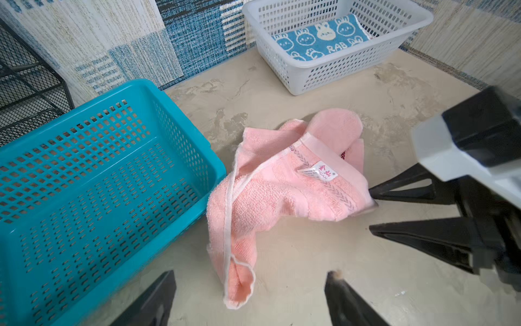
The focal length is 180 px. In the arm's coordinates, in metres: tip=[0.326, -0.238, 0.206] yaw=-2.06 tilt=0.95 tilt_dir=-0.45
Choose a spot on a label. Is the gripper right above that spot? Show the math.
Label: pixel (319, 171)
Going straight down, the gripper lands at: (256, 261)
Gap right in the image ≈ 0.083 m
Gap up in the image ≈ 0.093 m
Image right, in the arm's axes = (cos(yaw), sin(yaw)) = (cos(-2.06), sin(-2.06)) = (-0.470, -0.883)
Image up, in the arm's axes = (-sin(yaw), cos(yaw)) = (0.883, -0.470)
Move = gap right * image right + gap up * image up = 0.083 * (-0.470, -0.883) + 0.093 * (0.883, -0.470) = (0.043, -0.117) m
Target = tip + move = (0.326, -0.238) + (0.043, -0.117) = (0.369, -0.355) m
Length of the move = sqrt(0.043^2 + (-0.117)^2) = 0.125 m
Lined up (within 0.02 m)? 0.125 >= 0.02, so no
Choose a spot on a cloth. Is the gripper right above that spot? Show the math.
Cloth: pixel (264, 191)
Going straight down, the gripper lands at: (256, 261)
Gap right in the image ≈ 0.014 m
Gap up in the image ≈ 0.062 m
Image right, in the arm's axes = (cos(yaw), sin(yaw)) = (cos(-2.06), sin(-2.06)) = (-0.470, -0.883)
Image up, in the arm's axes = (-sin(yaw), cos(yaw)) = (0.883, -0.470)
Move = gap right * image right + gap up * image up = 0.014 * (-0.470, -0.883) + 0.062 * (0.883, -0.470) = (0.048, -0.042) m
Target = tip + move = (0.326, -0.238) + (0.048, -0.042) = (0.374, -0.280) m
Length of the move = sqrt(0.048^2 + (-0.042)^2) = 0.064 m
Lined up (within 0.02 m)? 0.064 >= 0.02, so no
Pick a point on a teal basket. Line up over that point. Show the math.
Teal basket: pixel (109, 179)
Going straight down, the gripper lands at: (256, 261)
Gap right in the image ≈ -0.270 m
Gap up in the image ≈ 0.129 m
Image right, in the arm's axes = (cos(yaw), sin(yaw)) = (cos(-2.06), sin(-2.06)) = (-0.470, -0.883)
Image up, in the arm's axes = (-sin(yaw), cos(yaw)) = (0.883, -0.470)
Move = gap right * image right + gap up * image up = -0.270 * (-0.470, -0.883) + 0.129 * (0.883, -0.470) = (0.241, 0.178) m
Target = tip + move = (0.326, -0.238) + (0.241, 0.178) = (0.567, -0.060) m
Length of the move = sqrt(0.241^2 + 0.178^2) = 0.300 m
Already lined up (within 0.02 m)? 0.300 >= 0.02, so no
